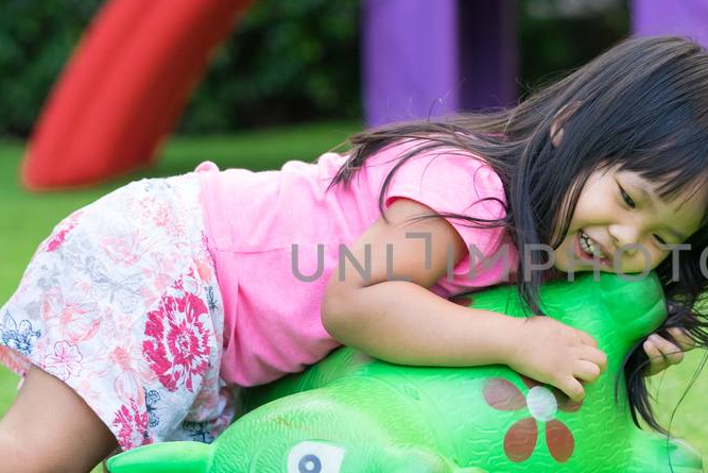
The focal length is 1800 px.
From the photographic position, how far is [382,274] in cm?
209

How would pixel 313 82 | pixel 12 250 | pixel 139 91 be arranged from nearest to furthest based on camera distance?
pixel 12 250 < pixel 139 91 < pixel 313 82

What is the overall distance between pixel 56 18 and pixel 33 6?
0.37ft

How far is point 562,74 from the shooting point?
2296mm

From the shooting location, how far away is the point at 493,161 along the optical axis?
212 centimetres

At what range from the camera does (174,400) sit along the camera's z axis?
2196 mm

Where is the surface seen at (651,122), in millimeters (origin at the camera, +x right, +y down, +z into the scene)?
(338, -130, 2029)

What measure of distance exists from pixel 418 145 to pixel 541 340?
29 cm

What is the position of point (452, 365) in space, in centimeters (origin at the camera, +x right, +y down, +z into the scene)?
(12, 15, 209)

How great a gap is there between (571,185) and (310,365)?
16.7 inches

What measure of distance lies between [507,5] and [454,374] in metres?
5.36

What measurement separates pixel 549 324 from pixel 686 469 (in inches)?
10.7

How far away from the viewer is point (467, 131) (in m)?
2.21

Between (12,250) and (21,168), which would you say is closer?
(12,250)

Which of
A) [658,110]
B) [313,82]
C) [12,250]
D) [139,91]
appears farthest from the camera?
[313,82]

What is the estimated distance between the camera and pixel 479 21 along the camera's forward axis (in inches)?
282

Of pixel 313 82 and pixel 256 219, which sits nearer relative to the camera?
pixel 256 219

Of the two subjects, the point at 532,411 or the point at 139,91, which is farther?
the point at 139,91

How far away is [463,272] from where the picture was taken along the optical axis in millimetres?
2155

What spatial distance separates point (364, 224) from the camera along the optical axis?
2176mm

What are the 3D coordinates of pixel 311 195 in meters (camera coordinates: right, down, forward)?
(-0.05, -0.05, 2.25)

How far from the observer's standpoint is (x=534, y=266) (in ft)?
6.92

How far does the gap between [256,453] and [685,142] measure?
0.59m
